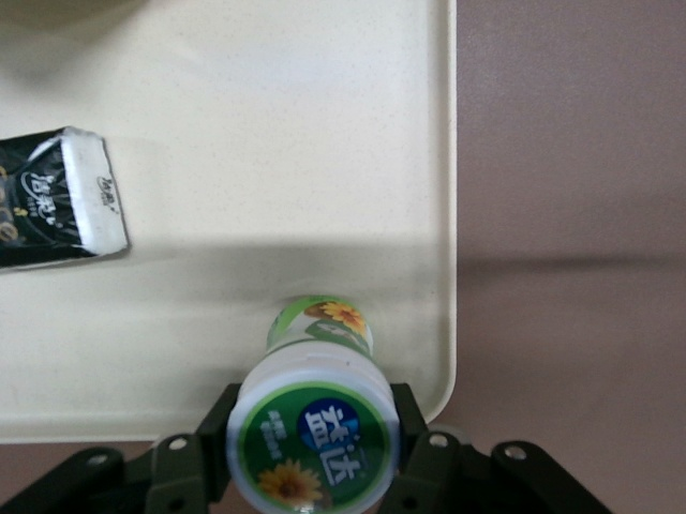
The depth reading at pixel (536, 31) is 17.4 cm.
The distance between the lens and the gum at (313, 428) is 12.1 cm.
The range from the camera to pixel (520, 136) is 18.3 cm.
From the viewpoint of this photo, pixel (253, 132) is 18.7 cm away.
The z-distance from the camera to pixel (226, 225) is 19.6 cm.
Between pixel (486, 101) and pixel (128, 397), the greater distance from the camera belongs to pixel (128, 397).
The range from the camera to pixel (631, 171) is 18.4 cm.
